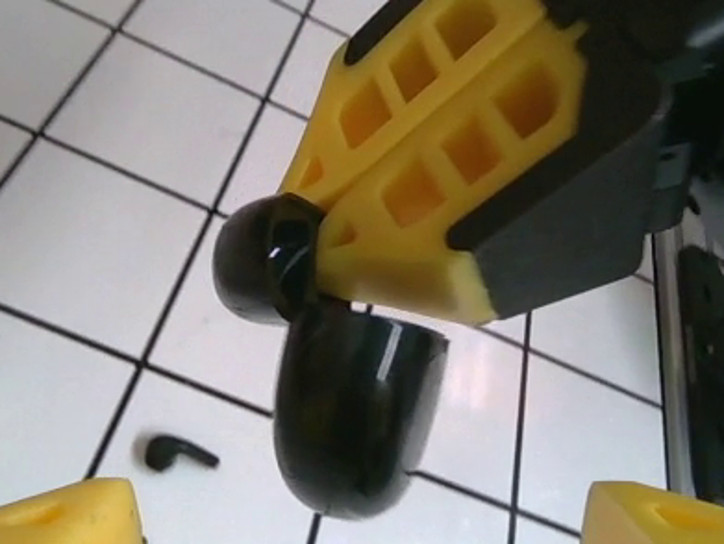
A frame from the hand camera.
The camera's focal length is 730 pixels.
Which sits in front relative to the camera, pixel column 265, row 252 or pixel column 300, row 58?
Answer: Pixel column 265, row 252.
Roughly how far is pixel column 621, row 395 from pixel column 482, row 400 in the actual scene in centimetres?
Answer: About 10.2 centimeters.
From the camera, how far is pixel column 230, row 235 in centimetres?
Answer: About 11.9 centimeters.
I'd like to know which is nearer the camera: pixel column 482, row 400 or pixel column 611, row 198.
Answer: Pixel column 611, row 198.
Can you tell me whether pixel column 143, row 211 or pixel column 621, row 395 is closer to the camera?
Answer: Pixel column 143, row 211.
